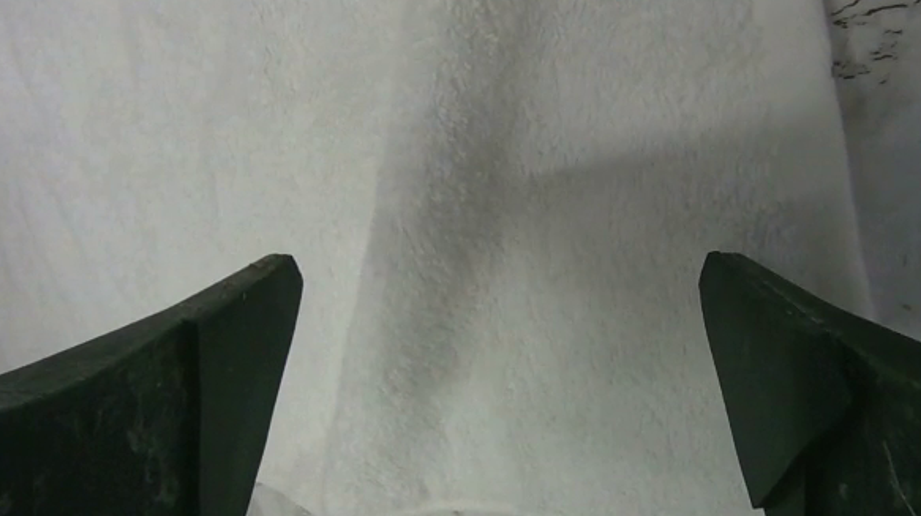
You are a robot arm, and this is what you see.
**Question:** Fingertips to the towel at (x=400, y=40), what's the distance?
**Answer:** Approximately 7.4 cm

